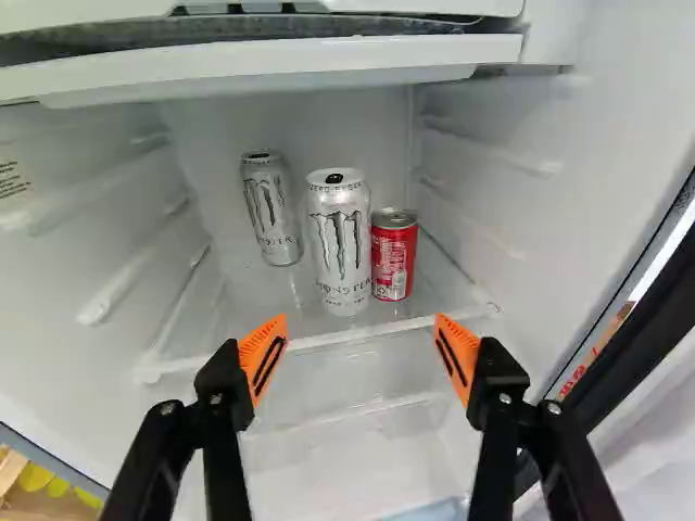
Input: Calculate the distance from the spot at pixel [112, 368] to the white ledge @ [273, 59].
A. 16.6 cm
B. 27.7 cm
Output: B.
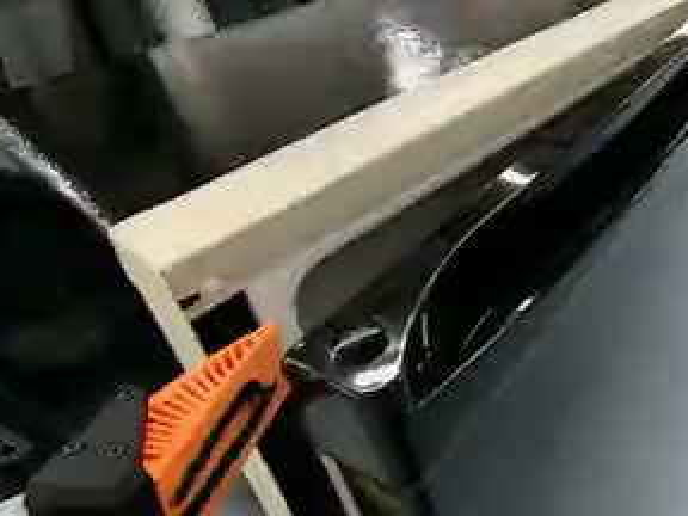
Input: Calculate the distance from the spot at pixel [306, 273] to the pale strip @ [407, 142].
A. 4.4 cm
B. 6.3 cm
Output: B.
